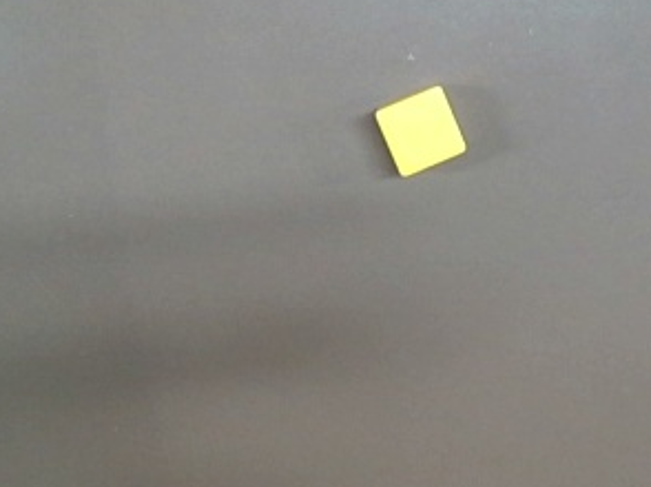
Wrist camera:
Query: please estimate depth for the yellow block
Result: Depth: 61.0 cm.
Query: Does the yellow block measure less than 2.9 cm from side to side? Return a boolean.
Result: false
